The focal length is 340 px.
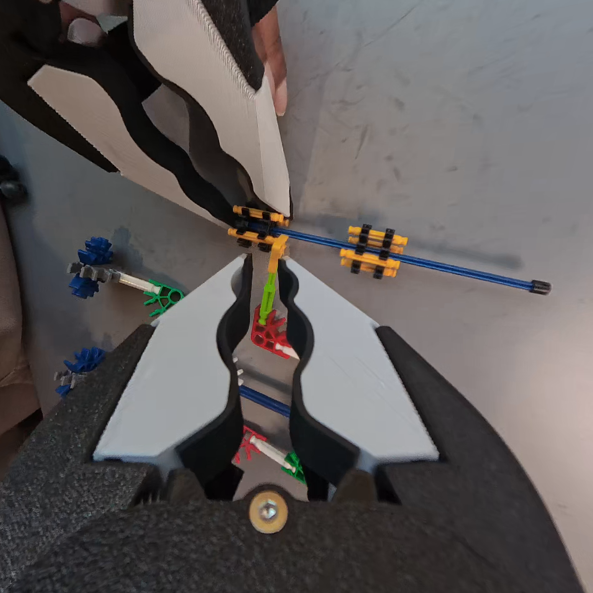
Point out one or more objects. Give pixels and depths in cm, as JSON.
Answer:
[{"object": "yellow connector", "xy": [277, 249], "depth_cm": 15.6}, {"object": "red connector", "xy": [266, 333], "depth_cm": 17.9}, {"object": "held wheel", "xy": [257, 227], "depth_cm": 16.3}, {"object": "blue rod", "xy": [466, 271], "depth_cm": 15.4}]

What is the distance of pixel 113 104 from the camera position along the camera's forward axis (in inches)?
4.47

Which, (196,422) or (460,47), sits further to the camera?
(460,47)

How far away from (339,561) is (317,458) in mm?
26

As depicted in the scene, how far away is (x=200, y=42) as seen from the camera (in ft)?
0.323

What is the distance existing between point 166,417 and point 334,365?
0.134 feet

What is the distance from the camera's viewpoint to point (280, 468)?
225 mm

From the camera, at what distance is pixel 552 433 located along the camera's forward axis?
0.173 m

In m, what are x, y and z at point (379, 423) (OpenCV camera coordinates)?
(0.017, 0.026, 0.071)

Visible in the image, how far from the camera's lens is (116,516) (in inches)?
1.93

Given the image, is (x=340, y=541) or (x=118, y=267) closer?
(x=340, y=541)

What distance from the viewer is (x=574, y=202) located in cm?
14.5

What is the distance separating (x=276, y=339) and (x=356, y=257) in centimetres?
6.1

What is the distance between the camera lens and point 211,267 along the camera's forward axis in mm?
196

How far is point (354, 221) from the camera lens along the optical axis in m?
0.168

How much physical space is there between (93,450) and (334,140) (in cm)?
15.3

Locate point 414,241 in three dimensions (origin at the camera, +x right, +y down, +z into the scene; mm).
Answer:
(54, -26, 164)

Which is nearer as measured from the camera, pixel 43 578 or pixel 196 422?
pixel 43 578
